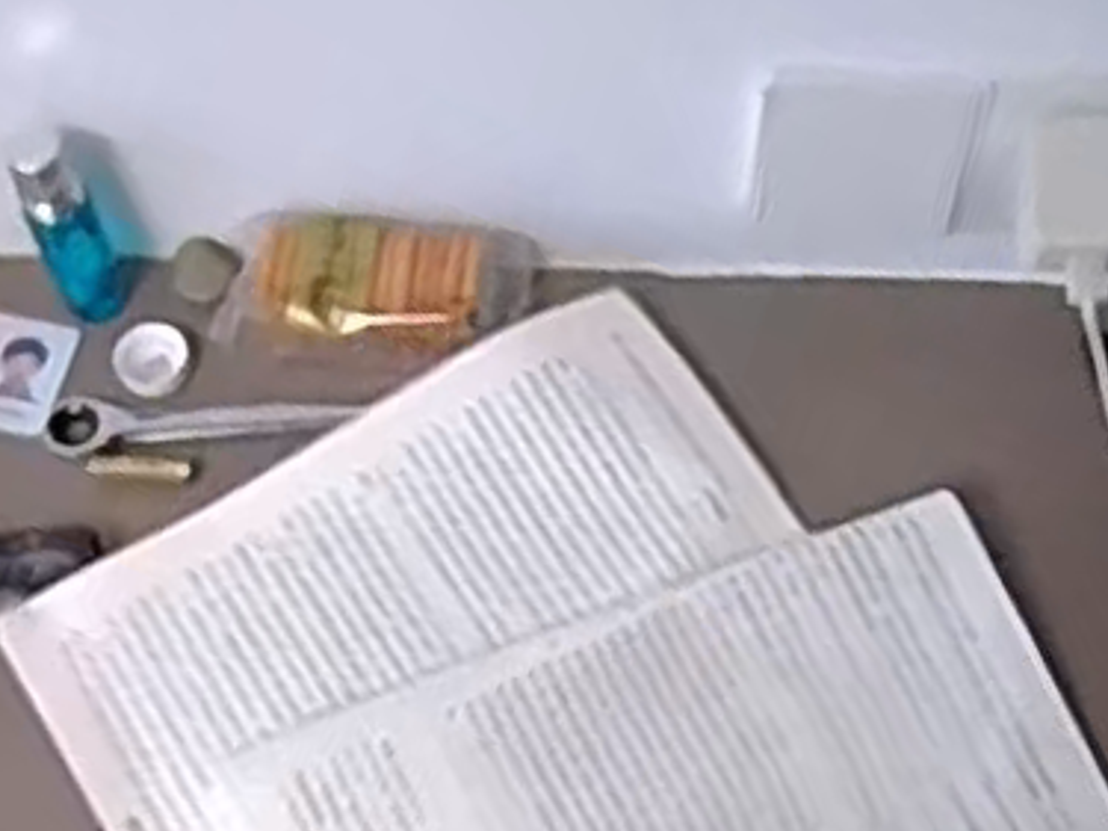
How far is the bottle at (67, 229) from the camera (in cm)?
77.1
